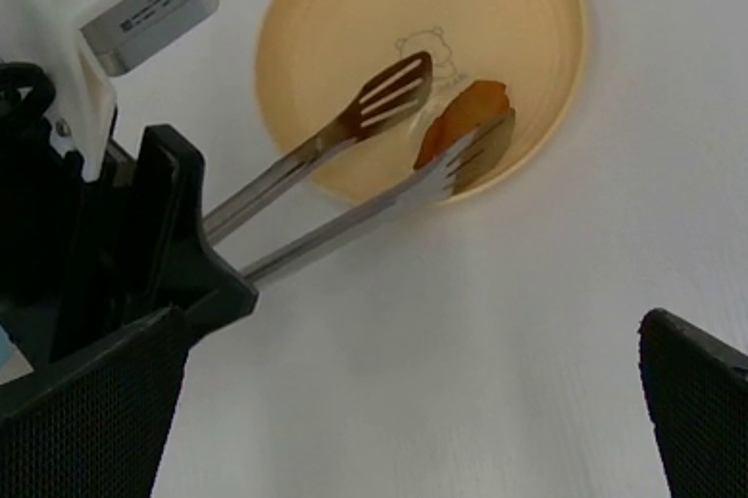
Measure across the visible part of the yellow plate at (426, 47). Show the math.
Physical span ≈ 19.9 cm
Opposite edges: (256, 51), (586, 45)
Apparent span = √((586 - 256)² + (51 - 45)²) = 330 px
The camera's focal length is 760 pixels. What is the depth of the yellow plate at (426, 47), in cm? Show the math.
Distance from the camera = focal length × physical span / apparent span = 760 × 19.9 / 330 = 45.8 cm
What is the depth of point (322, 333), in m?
0.430
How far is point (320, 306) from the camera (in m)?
0.434
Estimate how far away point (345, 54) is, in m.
0.468
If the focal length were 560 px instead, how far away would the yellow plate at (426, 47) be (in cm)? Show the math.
Distance from the camera = focal length × physical span / apparent span = 560 × 19.9 / 330 = 33.8 cm
